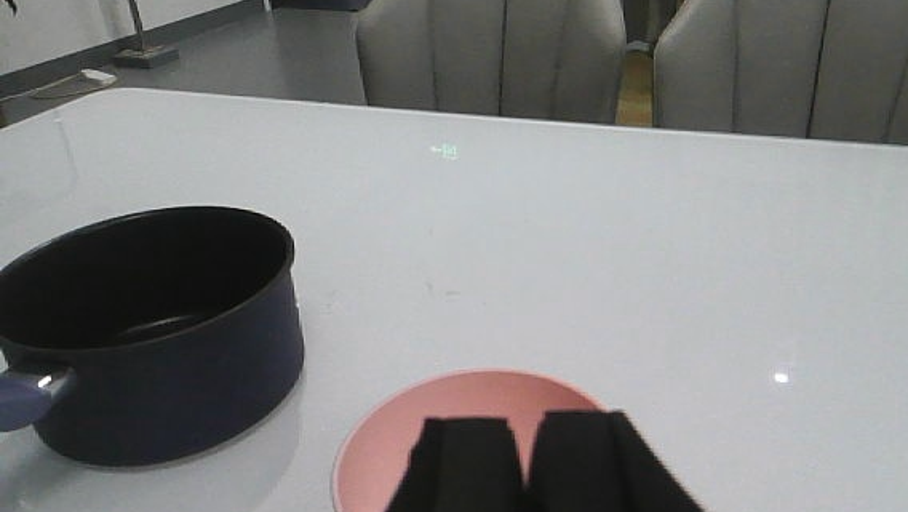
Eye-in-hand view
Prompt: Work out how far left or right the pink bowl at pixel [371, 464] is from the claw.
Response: left by 0.069 m

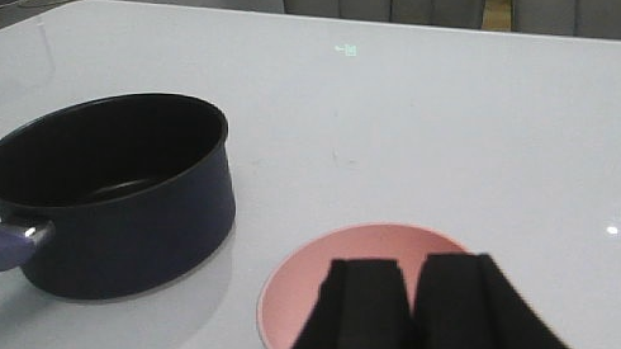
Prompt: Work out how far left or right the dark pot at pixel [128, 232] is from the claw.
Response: left by 0.181 m

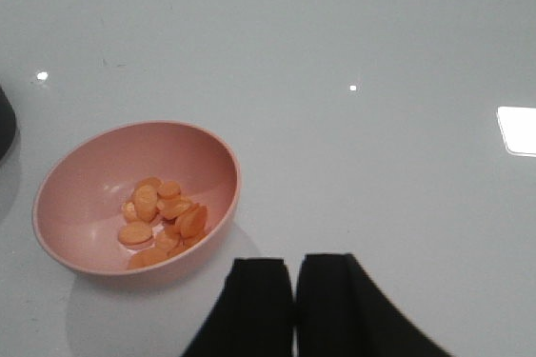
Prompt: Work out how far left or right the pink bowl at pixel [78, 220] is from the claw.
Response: left by 0.148 m

